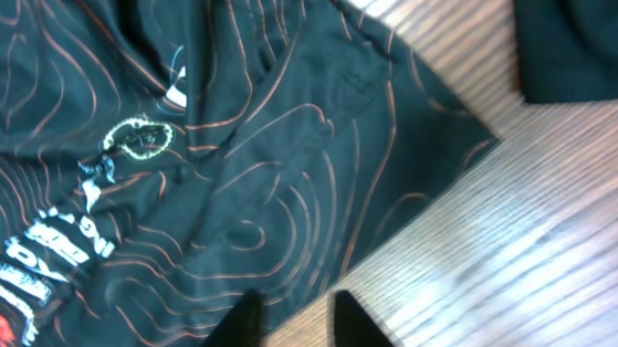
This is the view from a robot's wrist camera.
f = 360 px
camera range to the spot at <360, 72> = 17.7 centimetres
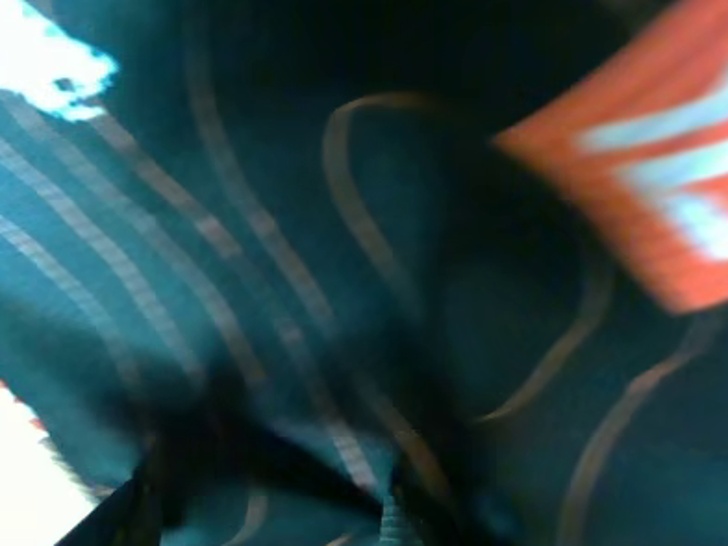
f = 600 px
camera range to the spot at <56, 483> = 16.5 centimetres
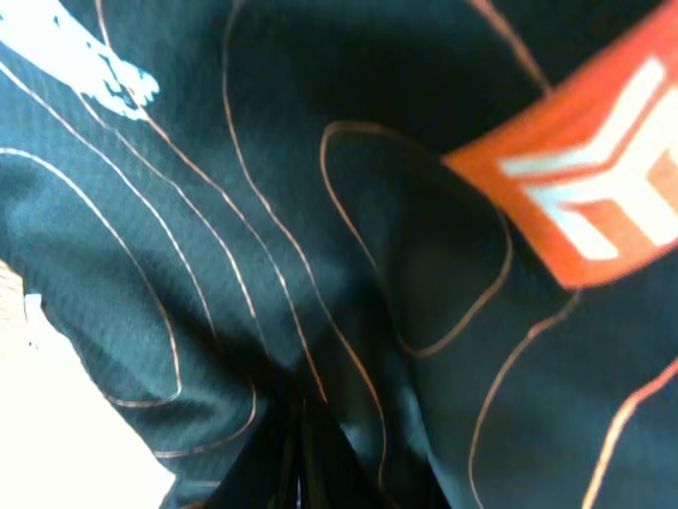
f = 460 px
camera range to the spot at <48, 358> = 16.5 centimetres
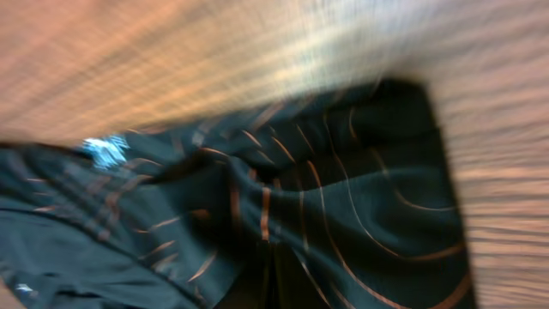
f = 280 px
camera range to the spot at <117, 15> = 15.7 centimetres
